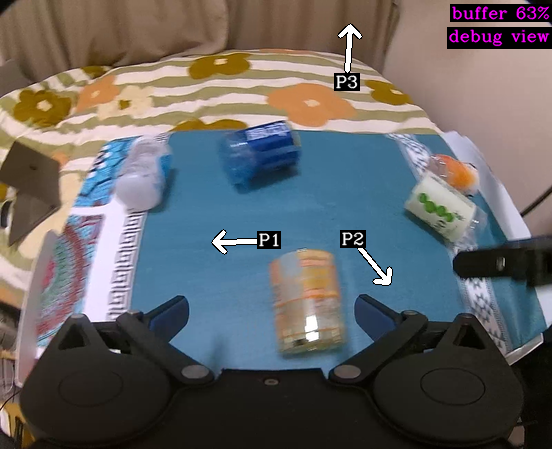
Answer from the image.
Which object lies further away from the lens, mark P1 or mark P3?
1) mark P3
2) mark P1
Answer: 1
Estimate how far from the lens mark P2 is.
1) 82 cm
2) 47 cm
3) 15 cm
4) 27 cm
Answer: 4
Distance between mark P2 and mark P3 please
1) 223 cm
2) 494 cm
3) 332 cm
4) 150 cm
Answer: 4
